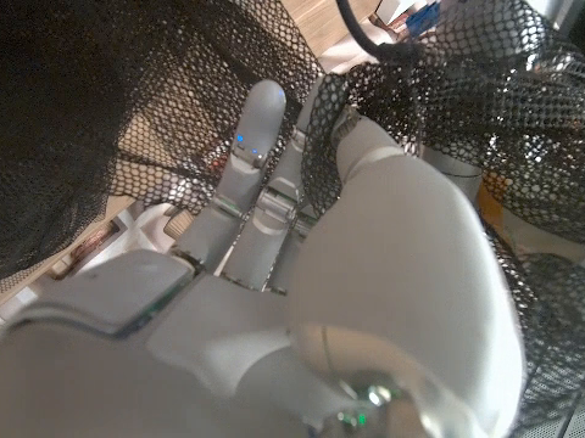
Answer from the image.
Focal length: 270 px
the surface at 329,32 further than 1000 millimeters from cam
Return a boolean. False
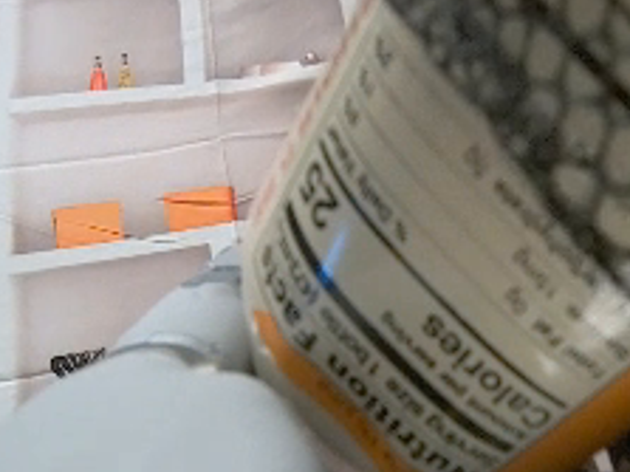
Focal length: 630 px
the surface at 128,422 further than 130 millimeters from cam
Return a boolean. False
